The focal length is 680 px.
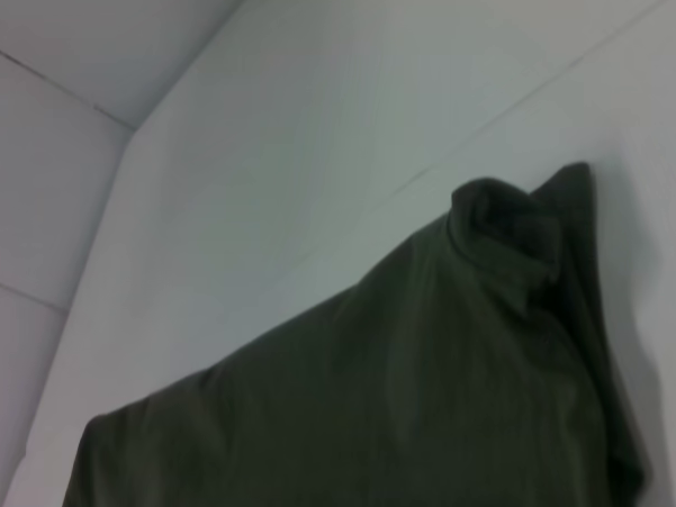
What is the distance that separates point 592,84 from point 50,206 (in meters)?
0.954

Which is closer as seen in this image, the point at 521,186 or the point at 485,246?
the point at 485,246

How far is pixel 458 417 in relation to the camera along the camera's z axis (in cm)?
27.2

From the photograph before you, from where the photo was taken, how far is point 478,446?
0.854 feet

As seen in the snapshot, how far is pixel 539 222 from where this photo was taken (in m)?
0.282

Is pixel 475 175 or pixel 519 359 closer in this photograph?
pixel 519 359

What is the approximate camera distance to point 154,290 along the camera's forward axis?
739 mm

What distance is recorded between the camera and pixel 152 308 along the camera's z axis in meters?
0.715

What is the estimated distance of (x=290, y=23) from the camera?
78.1 cm

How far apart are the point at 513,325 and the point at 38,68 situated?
1137mm

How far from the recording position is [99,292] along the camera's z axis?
92.1 centimetres

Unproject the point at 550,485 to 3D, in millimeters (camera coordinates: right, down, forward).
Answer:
(72, 79, 233)

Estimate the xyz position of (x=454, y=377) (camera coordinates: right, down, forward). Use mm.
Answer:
(48, 51, 279)

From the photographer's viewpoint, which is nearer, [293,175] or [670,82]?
[670,82]

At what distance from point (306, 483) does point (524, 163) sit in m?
0.194

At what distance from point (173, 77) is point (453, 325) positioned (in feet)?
3.259

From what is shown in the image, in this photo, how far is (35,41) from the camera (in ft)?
3.693
